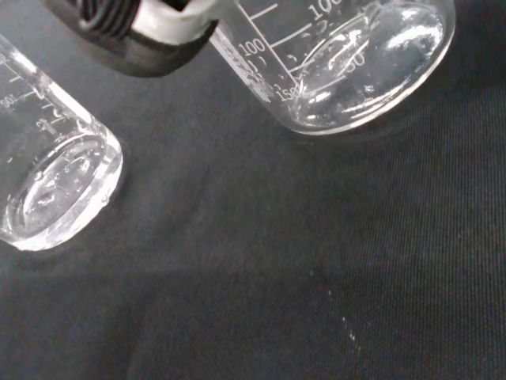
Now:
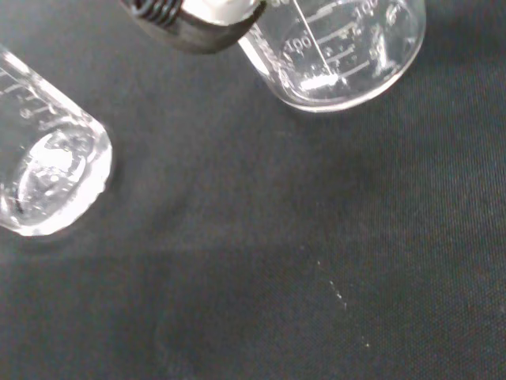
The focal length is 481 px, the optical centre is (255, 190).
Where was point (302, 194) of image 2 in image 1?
[318, 210]
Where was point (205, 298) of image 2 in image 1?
[191, 329]
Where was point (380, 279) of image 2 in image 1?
[407, 318]
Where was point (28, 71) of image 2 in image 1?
[35, 71]
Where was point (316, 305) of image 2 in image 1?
[322, 348]
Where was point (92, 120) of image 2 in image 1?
[105, 131]
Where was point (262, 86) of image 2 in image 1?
hidden
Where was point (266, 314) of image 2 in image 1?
[259, 354]
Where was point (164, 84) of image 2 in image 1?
[186, 96]
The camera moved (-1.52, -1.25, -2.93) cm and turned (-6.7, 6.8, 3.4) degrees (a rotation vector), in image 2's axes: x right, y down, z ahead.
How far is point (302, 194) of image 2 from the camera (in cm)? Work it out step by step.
Match in image 1: (318, 210)
Lens distortion: small
Corrected for the turn = (318, 210) rotated by (6.7, -6.8, -3.4) degrees = (260, 152)
Shift in x = 260 - 302 = -42 px
Pixels from centre = 260 - 255 = 5 px
Depth = (focal length · move right - pixels from centre · move ahead) / shift = (481 · (-1.52) - 5 · (-2.93)) / (-42) = (-731.12 - (-14.65)) / (-42) = -716.47 / (-42) = 17.1 cm
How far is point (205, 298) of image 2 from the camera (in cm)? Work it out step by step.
Match in image 1: (191, 329)
Lens distortion: small
Corrected for the turn = (191, 329) rotated by (6.7, -6.8, -3.4) degrees = (141, 277)
Shift in x = 141 - 205 = -64 px
Pixels from centre = 141 - 255 = -114 px
Depth = (focal length · move right - pixels from centre · move ahead) / shift = (481 · (-1.52) - (-114) · (-2.93)) / (-64) = (-731.12 - 334.02) / (-64) = -1065.14 / (-64) = 16.6 cm
